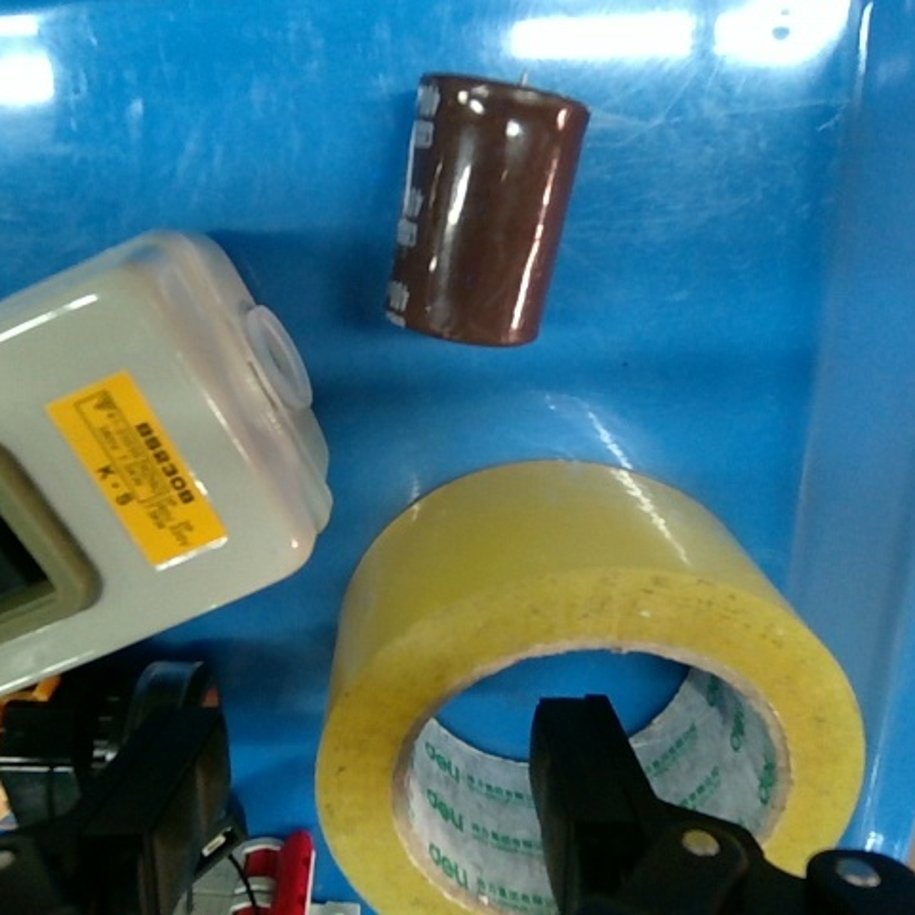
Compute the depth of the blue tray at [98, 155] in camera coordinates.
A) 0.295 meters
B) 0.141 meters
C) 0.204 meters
B

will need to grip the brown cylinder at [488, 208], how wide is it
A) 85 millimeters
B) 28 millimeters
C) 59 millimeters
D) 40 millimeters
B

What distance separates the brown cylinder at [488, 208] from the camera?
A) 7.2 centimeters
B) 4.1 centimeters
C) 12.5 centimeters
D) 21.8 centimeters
C

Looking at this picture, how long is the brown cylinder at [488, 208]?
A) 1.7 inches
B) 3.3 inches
A

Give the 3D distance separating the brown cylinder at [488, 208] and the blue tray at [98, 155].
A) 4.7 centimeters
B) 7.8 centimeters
B

